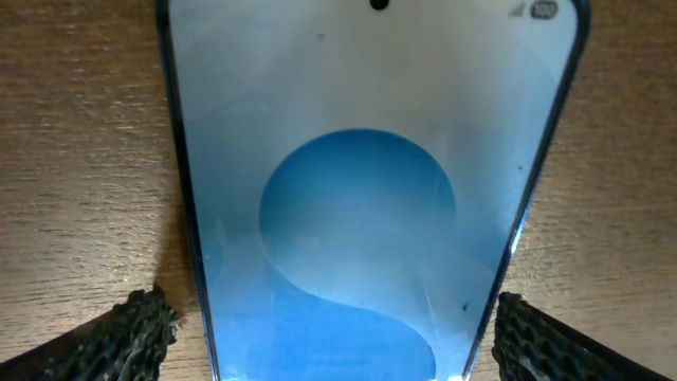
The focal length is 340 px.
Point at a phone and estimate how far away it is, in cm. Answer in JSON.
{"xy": [365, 110], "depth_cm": 7.0}
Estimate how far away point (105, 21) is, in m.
0.07
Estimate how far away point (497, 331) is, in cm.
9.8
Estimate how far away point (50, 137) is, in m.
0.08
